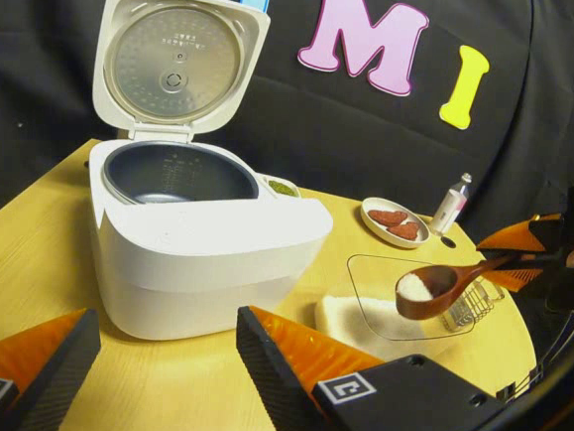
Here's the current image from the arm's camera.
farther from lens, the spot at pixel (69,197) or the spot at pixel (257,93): The spot at pixel (257,93).
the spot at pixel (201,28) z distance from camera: 13.8 inches.
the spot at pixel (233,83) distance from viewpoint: 17.8 inches.
